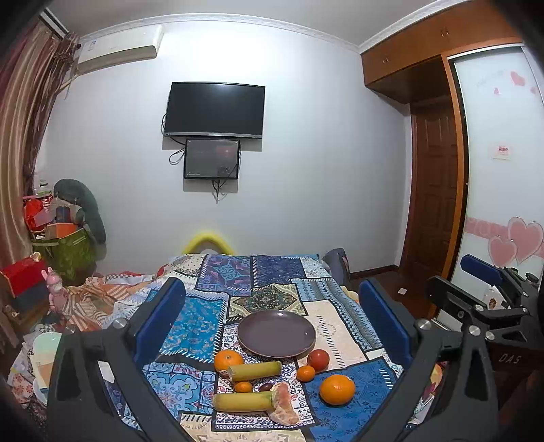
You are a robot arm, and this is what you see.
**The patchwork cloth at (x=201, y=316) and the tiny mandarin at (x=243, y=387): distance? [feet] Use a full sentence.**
As the crow flies, the patchwork cloth at (x=201, y=316) to the tiny mandarin at (x=243, y=387) is 0.9 ft.

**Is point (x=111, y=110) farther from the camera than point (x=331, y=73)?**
nope

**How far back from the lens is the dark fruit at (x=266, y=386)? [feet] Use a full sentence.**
In this image, the depth of the dark fruit at (x=266, y=386) is roughly 1.0 ft.

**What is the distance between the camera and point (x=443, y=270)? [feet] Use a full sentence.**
From the viewpoint of this photo, point (x=443, y=270) is 3.3 ft away.

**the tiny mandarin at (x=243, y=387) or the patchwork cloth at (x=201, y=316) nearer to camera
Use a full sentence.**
Of the tiny mandarin at (x=243, y=387) and the patchwork cloth at (x=201, y=316), the one in front from the camera's view is the tiny mandarin.

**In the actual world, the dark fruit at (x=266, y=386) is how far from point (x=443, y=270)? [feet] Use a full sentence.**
Measured point to point, the dark fruit at (x=266, y=386) and point (x=443, y=270) are 4.5 ft apart.

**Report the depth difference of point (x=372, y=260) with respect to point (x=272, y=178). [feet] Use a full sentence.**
Taking point (x=272, y=178) as the reference, point (x=372, y=260) is farther away by 1.5 ft.

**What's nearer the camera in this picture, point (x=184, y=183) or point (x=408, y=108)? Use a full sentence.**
From the camera's viewpoint, the closer of point (x=184, y=183) and point (x=408, y=108) is point (x=184, y=183).

